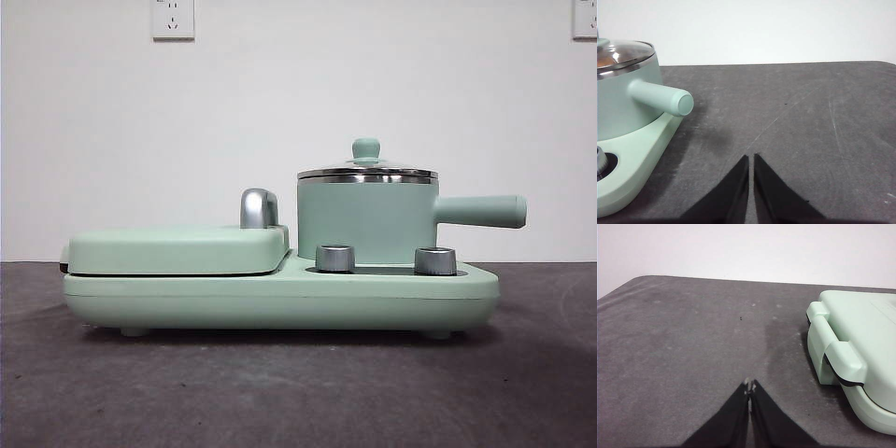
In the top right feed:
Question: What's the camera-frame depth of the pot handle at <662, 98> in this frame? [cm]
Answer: 23.9

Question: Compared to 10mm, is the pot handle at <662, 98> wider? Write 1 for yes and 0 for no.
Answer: 1

